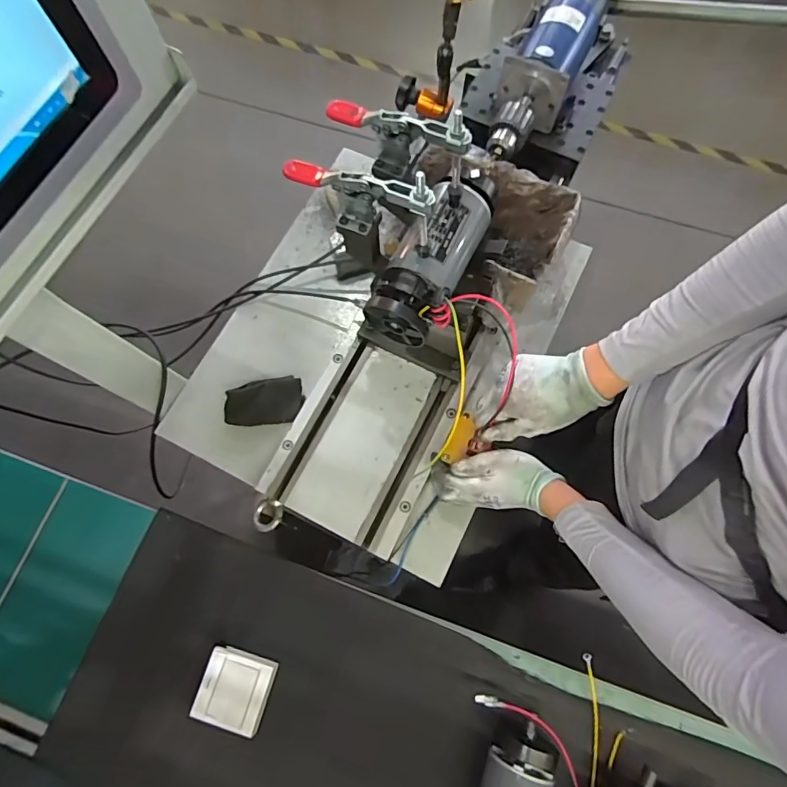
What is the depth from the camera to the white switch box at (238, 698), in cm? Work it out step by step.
Opposite edges: (248, 653), (221, 729)
Actual size across the line of sight ≈ 10.8 cm
Size in the image = √((248 − 221)² + (729 − 653)²) = 81 px
Focal length ≈ 490 px
Distance from the camera = focal length × actual size / size in the image = 490 × 10.8 / 81 = 65.3 cm
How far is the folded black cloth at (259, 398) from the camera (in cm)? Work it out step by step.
Opposite edges: (224, 409), (305, 397)
Actual size across the line of sight ≈ 12.0 cm
Size in the image = √((305 − 224)² + (409 − 397)²) = 82 px
Distance from the camera = focal length × actual size / size in the image = 490 × 12.0 / 82 = 71.7 cm
